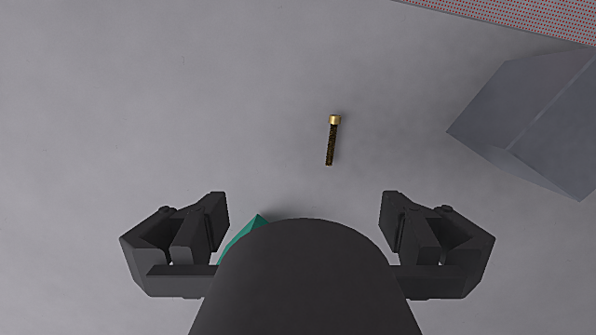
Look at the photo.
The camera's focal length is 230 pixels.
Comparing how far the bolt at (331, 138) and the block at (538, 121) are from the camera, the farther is the bolt.
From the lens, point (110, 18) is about 0.162 metres away.
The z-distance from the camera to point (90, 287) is 0.243 metres.
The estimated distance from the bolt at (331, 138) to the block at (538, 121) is 0.112 metres.
